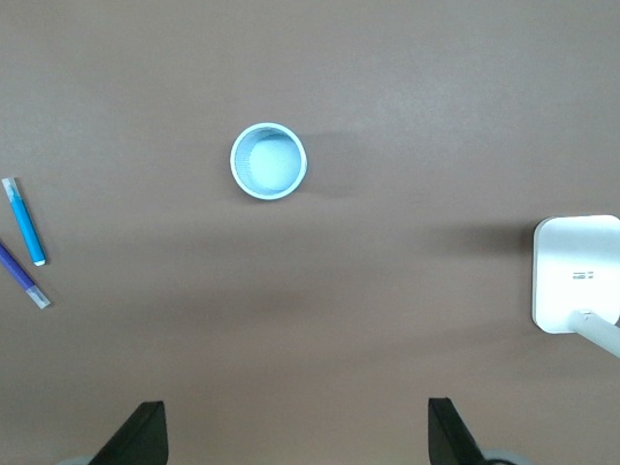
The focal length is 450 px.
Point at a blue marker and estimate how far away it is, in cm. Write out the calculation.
Pixel: (10, 188)
Endpoints: (7, 178), (41, 265)
Apparent size = sqrt((41 - 7)**2 + (265 - 178)**2) = 93 px
True size ~ 13.3 cm
Distance from the camera = focal length * true size / apparent size = 450 * 13.3 / 93 = 64.4 cm
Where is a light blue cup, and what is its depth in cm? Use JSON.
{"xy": [267, 157], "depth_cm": 61.3}
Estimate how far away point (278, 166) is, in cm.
61.5
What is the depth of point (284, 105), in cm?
60.7
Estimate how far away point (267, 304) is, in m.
0.661
